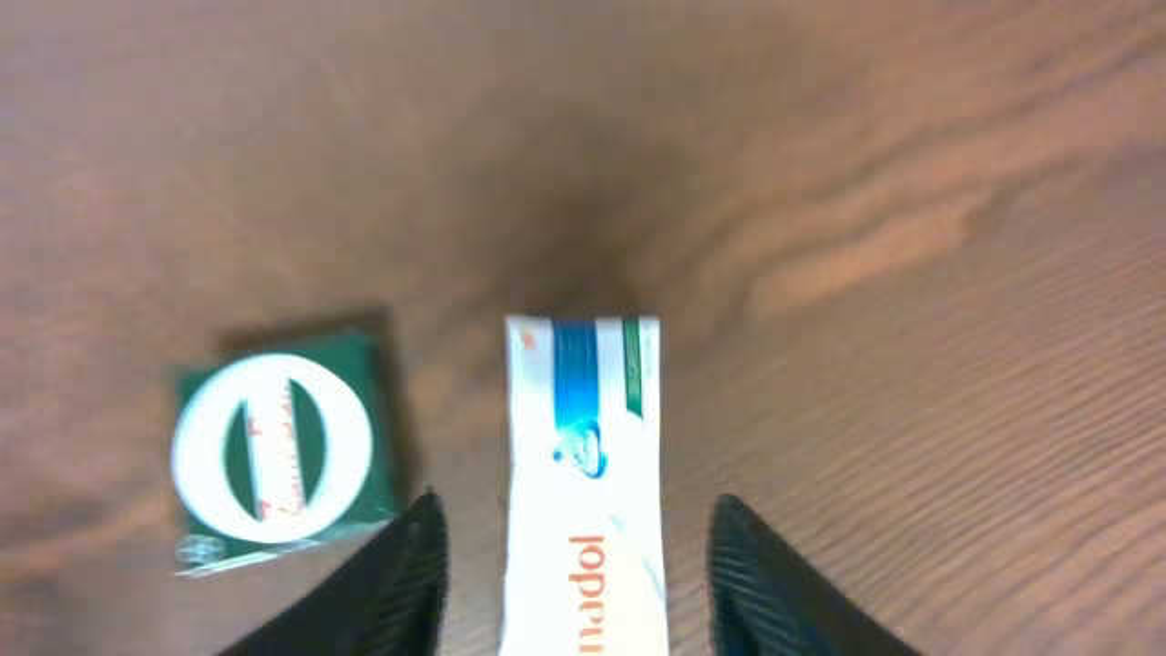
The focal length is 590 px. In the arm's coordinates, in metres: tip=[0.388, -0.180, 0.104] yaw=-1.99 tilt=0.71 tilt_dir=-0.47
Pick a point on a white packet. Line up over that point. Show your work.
White packet: at (585, 558)
Going straight down, the gripper lands at: (565, 521)
Gap right in the image ≈ 0.006 m
Gap up in the image ≈ -0.011 m
Image right, in the arm's axes = (cos(yaw), sin(yaw)) = (cos(-1.99), sin(-1.99)) = (-0.407, -0.913)
Image up, in the arm's axes = (-sin(yaw), cos(yaw)) = (0.913, -0.407)
Move = gap right × image right + gap up × image up = 0.006 × (-0.407, -0.913) + (-0.011) × (0.913, -0.407) = (-0.012, -0.001) m
New position = tip + move = (0.388, -0.180) + (-0.012, -0.001) = (0.376, -0.181) m
Distance to move = √((-0.012)² + (-0.001)²) = 0.012 m
Lined up already (within 0.02 m)? 0.012 < 0.02, so yes
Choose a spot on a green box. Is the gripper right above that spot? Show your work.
Green box: at (281, 463)
Going straight down, the gripper lands at: (565, 521)
Gap right in the image ≈ -0.088 m
Gap up in the image ≈ 0.016 m
Image right, in the arm's axes = (cos(yaw), sin(yaw)) = (cos(-1.99), sin(-1.99)) = (-0.407, -0.913)
Image up, in the arm's axes = (-sin(yaw), cos(yaw)) = (0.913, -0.407)
Move = gap right × image right + gap up × image up = -0.088 × (-0.407, -0.913) + 0.016 × (0.913, -0.407) = (0.050, 0.074) m
New position = tip + move = (0.388, -0.180) + (0.050, 0.074) = (0.438, -0.106) m
Distance to move = √(0.050² + 0.074²) = 0.089 m
Lined up (within 0.02 m)? 0.089 ≥ 0.02, so no
